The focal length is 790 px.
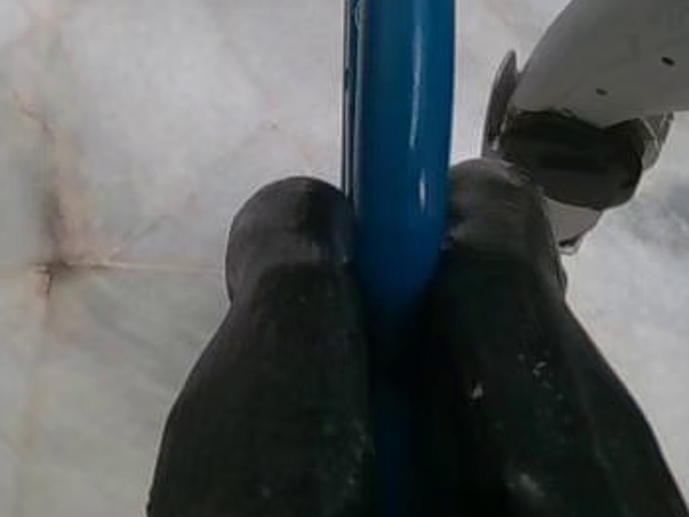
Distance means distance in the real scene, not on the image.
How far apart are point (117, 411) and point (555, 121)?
0.49 meters

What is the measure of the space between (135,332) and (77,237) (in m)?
0.11

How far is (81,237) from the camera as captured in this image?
74.8 cm

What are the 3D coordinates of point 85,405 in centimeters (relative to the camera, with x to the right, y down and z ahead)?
(-23.6, 13.4, 72.3)

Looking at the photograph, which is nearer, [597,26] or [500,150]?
[597,26]

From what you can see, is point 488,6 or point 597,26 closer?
point 597,26

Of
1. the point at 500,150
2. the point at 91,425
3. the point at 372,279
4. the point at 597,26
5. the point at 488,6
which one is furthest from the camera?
the point at 488,6

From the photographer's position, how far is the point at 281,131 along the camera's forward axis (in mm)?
804

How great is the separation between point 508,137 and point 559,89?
5.6cm

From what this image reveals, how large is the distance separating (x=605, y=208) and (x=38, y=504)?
1.786ft

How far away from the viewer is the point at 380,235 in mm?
77

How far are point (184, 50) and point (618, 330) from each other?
53.3 centimetres

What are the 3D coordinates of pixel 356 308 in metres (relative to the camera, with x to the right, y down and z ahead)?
(0.001, 0.004, 0.071)

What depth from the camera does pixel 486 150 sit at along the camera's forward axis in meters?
0.52

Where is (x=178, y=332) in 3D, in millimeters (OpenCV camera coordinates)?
(-157, 69, 748)

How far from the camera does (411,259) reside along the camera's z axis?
78 millimetres

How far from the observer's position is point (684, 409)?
2.712 feet

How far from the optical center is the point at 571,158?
1.424 ft

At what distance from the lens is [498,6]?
34.36 inches

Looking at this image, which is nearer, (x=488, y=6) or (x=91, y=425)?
(x=91, y=425)

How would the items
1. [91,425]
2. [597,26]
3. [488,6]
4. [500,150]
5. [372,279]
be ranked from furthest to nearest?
[488,6], [91,425], [500,150], [597,26], [372,279]

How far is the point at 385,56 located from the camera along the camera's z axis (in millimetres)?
75

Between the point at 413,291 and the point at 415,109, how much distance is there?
0.02 metres
